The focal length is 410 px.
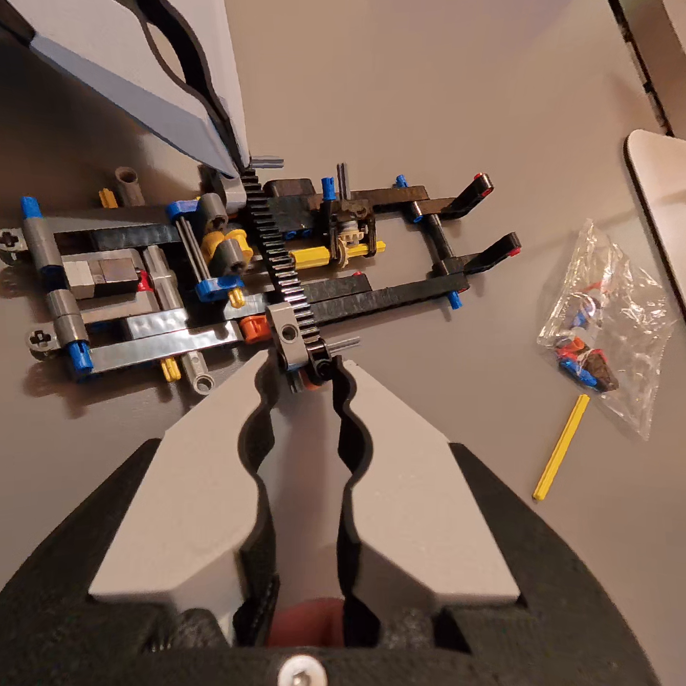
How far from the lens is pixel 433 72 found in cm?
27.0

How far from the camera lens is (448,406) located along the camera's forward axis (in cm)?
19.2

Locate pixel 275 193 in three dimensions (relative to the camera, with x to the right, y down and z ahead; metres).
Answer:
(-0.028, -0.057, 0.172)

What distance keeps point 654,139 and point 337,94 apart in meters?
0.29

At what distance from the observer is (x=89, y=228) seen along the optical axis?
0.437 ft

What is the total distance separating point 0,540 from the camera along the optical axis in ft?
0.33

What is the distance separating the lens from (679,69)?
46.2 cm

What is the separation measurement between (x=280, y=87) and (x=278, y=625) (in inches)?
8.94

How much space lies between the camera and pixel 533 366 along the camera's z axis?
0.23 meters

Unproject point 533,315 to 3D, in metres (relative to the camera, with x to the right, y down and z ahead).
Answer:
(0.104, -0.012, 0.242)

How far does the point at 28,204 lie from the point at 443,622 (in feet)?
0.49

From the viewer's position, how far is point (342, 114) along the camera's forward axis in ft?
0.73

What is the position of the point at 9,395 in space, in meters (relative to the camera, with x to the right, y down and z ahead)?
(-0.100, 0.016, 0.114)

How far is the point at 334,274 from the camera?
18.6 cm

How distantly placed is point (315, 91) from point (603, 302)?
20.0 cm

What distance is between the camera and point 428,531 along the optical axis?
0.07 m

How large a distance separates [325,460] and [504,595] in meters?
0.10
